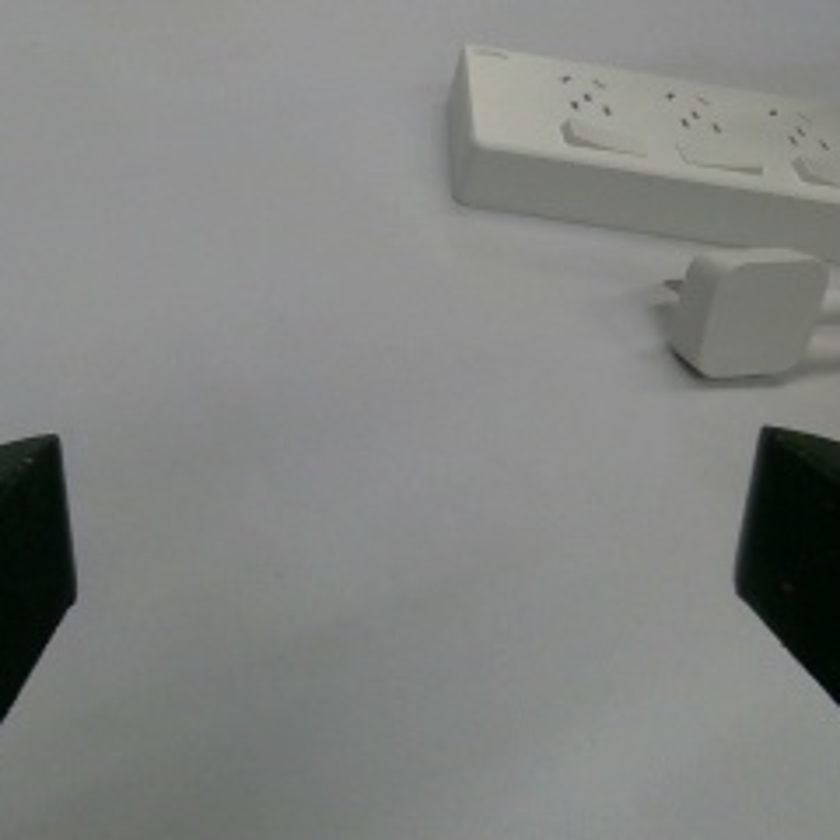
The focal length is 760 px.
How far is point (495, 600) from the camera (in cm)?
17.1
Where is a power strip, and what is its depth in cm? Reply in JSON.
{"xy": [589, 145], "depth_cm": 27.0}
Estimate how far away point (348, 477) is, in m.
0.19
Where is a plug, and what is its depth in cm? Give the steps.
Location: (750, 306)
Endpoints: (677, 313), (820, 313)
Apparent size = 820 - 677 = 143 px
Real size ≈ 4.1 cm
Depth = focal length × real size / apparent size = 760 × 4.1 / 143 = 21.8 cm
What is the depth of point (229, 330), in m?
0.22
